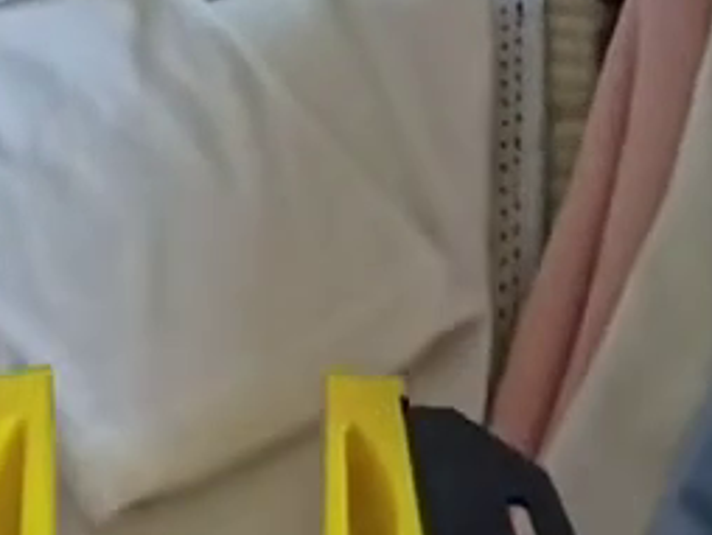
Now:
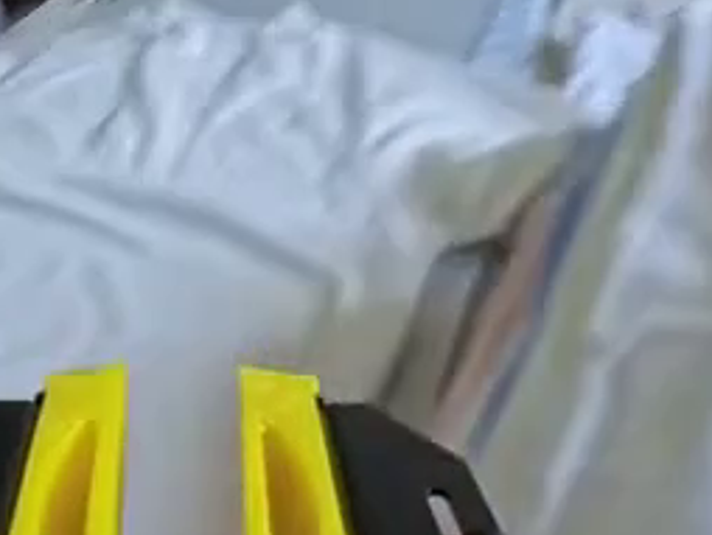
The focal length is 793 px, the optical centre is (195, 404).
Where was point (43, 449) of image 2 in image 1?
moved
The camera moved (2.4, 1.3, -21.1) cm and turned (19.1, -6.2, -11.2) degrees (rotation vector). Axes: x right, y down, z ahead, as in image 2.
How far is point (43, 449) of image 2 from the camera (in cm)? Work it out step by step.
Match in image 1: it moved, so can't triangulate
Depth ~ 10.2 cm
